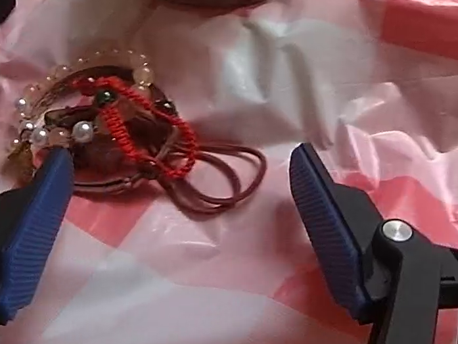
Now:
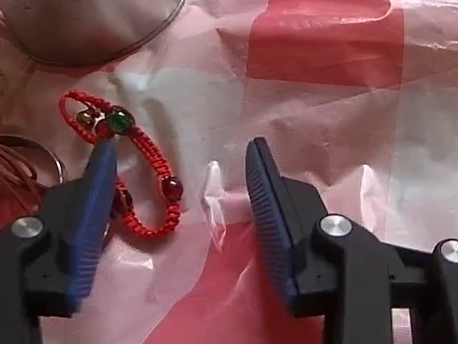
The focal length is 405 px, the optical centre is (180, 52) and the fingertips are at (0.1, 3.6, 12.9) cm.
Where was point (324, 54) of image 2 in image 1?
[451, 31]
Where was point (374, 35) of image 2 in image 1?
out of view
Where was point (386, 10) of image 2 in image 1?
out of view
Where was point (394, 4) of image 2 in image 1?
out of view
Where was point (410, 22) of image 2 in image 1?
out of view
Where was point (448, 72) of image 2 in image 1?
out of view
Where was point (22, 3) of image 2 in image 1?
out of view
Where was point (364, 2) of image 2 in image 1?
out of view
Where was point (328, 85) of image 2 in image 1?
[452, 59]
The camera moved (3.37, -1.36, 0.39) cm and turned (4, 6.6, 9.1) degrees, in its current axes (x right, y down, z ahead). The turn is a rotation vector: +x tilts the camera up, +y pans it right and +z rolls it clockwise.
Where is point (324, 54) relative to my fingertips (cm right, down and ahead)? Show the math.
Same point in image 1: (451, 31)
Lens distortion: too large to triangulate
Depth by eye ≈ 13.3 cm
Right of the camera ≈ 4.9 cm
Down from the camera ≈ 0.1 cm
From the fingertips = (right, down, depth) − fingertips = (4.9, 0.1, 13.3) − (0.1, 3.6, 12.9) = (4.8, -3.5, 0.4) cm
Between the fingers? no
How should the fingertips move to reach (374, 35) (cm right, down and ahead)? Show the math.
Same point in image 1: out of view, so can't triangulate
Depth by eye ≈ 12.9 cm
Right of the camera ≈ 6.7 cm
Down from the camera ≈ -0.6 cm
From the fingertips = (right, down, depth) − fingertips = (6.7, -0.6, 12.9) − (0.1, 3.6, 12.9) = (6.6, -4.2, 0.0) cm
Between the fingers? no
